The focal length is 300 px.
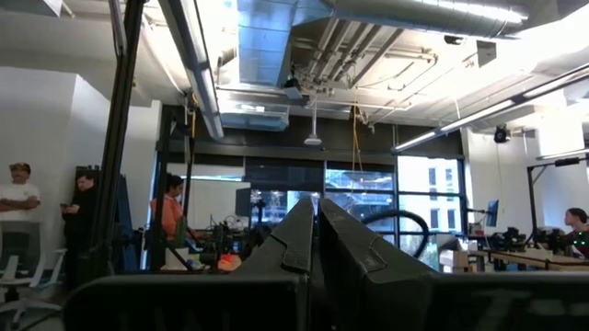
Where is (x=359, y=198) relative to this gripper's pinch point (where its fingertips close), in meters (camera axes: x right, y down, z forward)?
(1.076, 0.541, 4.795)

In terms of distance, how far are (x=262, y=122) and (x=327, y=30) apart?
6.750 feet

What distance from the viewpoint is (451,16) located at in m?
2.064

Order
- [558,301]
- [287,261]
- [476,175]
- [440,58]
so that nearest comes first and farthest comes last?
[558,301], [287,261], [440,58], [476,175]

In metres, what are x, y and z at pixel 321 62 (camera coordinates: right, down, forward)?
(0.335, -1.173, 3.467)

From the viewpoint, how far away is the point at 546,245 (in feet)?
10.633

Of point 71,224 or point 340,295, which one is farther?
point 71,224

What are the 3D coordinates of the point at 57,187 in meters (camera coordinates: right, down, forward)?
(-2.586, 0.258, 3.278)

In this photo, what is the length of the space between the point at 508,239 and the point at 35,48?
230.72 inches

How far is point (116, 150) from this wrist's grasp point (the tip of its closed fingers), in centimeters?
78.6

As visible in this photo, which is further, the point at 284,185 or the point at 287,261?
the point at 284,185

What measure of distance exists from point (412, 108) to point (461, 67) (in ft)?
3.655

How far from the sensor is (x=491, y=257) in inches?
132.25

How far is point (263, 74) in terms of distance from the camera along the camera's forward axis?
125.80 inches

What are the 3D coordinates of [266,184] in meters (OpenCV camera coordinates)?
(-0.423, 0.333, 4.886)

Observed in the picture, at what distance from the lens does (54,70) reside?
11.732 ft

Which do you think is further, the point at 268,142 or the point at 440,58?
the point at 268,142

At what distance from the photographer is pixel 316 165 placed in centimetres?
497.7

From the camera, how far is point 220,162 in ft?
16.184

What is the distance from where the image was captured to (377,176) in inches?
196.38

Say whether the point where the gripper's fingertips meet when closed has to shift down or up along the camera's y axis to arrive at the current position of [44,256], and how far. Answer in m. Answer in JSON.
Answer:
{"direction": "down", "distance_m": 0.985}

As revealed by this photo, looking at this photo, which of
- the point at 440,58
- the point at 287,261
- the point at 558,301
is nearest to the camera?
the point at 558,301

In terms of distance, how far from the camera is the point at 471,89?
385.6 centimetres

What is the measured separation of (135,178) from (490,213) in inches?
193.81

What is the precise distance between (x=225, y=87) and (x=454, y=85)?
2.900 meters

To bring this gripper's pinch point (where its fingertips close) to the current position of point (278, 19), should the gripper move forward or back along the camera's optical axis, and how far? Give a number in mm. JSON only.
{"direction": "forward", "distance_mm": 2197}

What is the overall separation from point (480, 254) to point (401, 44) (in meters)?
2.587
